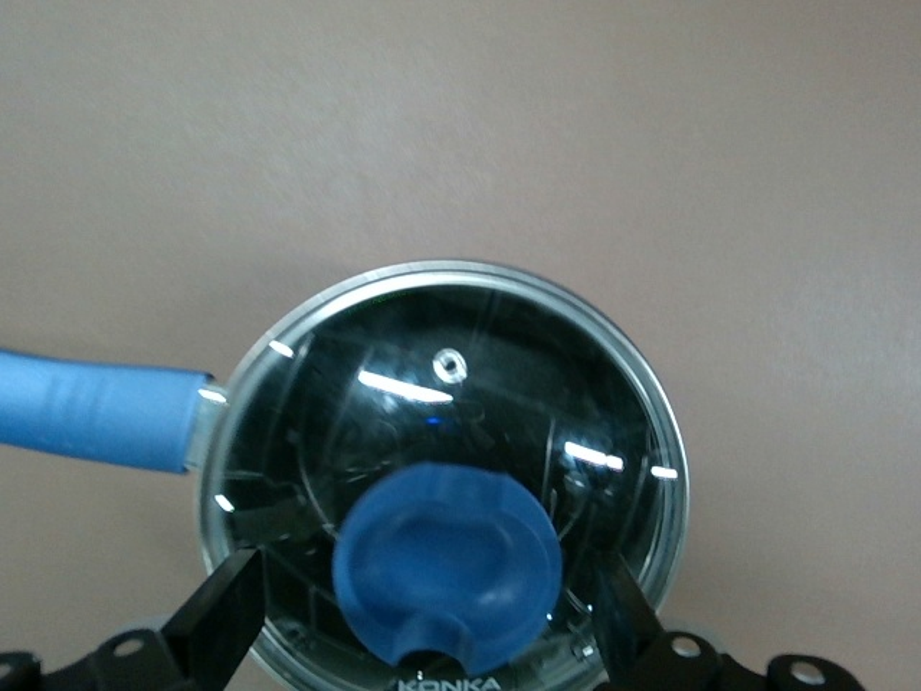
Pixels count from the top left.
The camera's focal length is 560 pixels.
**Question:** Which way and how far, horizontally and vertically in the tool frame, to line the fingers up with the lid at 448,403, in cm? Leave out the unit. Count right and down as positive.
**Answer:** (0.5, -4.4)

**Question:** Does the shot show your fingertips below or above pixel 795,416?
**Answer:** below

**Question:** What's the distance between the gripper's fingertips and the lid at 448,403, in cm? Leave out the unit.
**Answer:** 4.9

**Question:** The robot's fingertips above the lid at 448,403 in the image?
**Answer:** no

